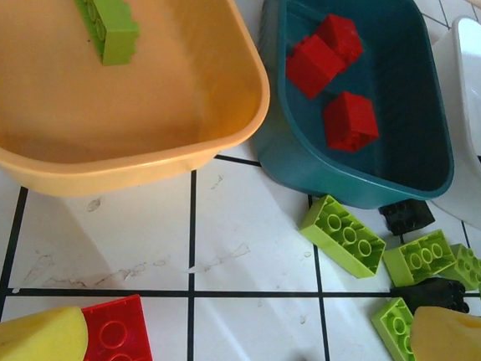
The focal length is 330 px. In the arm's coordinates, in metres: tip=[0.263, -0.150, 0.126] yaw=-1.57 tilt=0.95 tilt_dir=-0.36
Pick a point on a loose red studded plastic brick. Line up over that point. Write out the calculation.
Loose red studded plastic brick: pixel (115, 355)
Spot straight below the gripper: (155, 331)
Gap right in the image ≈ -0.024 m
Gap up in the image ≈ -0.012 m
Image right, in the arm's axes = (cos(yaw), sin(yaw)) = (cos(-1.57), sin(-1.57)) = (0.001, -1.000)
Image up, in the arm's axes = (-sin(yaw), cos(yaw)) = (1.000, 0.001)
Move = gap right × image right + gap up × image up = -0.024 × (0.001, -1.000) + (-0.012) × (1.000, 0.001) = (-0.012, 0.024) m
Goal = tip + move = (0.263, -0.150) + (-0.012, 0.024) = (0.251, -0.126) m
Distance to move = √((-0.012)² + 0.024²) = 0.027 m
Lined up to begin with (within 0.02 m)? 0.027 ≥ 0.02, so no
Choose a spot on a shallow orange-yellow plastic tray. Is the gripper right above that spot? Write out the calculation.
Shallow orange-yellow plastic tray: pixel (161, 91)
Spot straight below the gripper: (155, 331)
Gap right in the image ≈ -0.016 m
Gap up in the image ≈ 0.163 m
Image right, in the arm's axes = (cos(yaw), sin(yaw)) = (cos(-1.57), sin(-1.57)) = (0.001, -1.000)
Image up, in the arm's axes = (-sin(yaw), cos(yaw)) = (1.000, 0.001)
Move = gap right × image right + gap up × image up = -0.016 × (0.001, -1.000) + 0.163 × (1.000, 0.001) = (0.163, 0.016) m
Goal = tip + move = (0.263, -0.150) + (0.163, 0.016) = (0.426, -0.134) m
Distance to move = √(0.163² + 0.016²) = 0.164 m
Lined up (within 0.02 m)? 0.164 ≥ 0.02, so no
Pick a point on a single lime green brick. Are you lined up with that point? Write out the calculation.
Single lime green brick: pixel (110, 29)
Spot straight below the gripper: (155, 331)
Gap right in the image ≈ -0.056 m
Gap up in the image ≈ 0.173 m
Image right, in the arm's axes = (cos(yaw), sin(yaw)) = (cos(-1.57), sin(-1.57)) = (0.001, -1.000)
Image up, in the arm's axes = (-sin(yaw), cos(yaw)) = (1.000, 0.001)
Move = gap right × image right + gap up × image up = -0.056 × (0.001, -1.000) + 0.173 × (1.000, 0.001) = (0.173, 0.056) m
Goal = tip + move = (0.263, -0.150) + (0.173, 0.056) = (0.436, -0.094) m
Distance to move = √(0.173² + 0.056²) = 0.182 m
Lined up (within 0.02 m)? 0.182 ≥ 0.02, so no
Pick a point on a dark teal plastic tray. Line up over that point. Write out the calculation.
Dark teal plastic tray: pixel (411, 142)
Spot straight below the gripper: (155, 331)
Gap right in the image ≈ 0.202 m
Gap up in the image ≈ 0.161 m
Image right, in the arm's axes = (cos(yaw), sin(yaw)) = (cos(-1.57), sin(-1.57)) = (0.001, -1.000)
Image up, in the arm's axes = (-sin(yaw), cos(yaw)) = (1.000, 0.001)
Move = gap right × image right + gap up × image up = 0.202 × (0.001, -1.000) + 0.161 × (1.000, 0.001) = (0.161, -0.202) m
Goal = tip + move = (0.263, -0.150) + (0.161, -0.202) = (0.424, -0.352) m
Distance to move = √(0.161² + (-0.202)²) = 0.258 m
Lined up to begin with (within 0.02 m)? 0.258 ≥ 0.02, so no
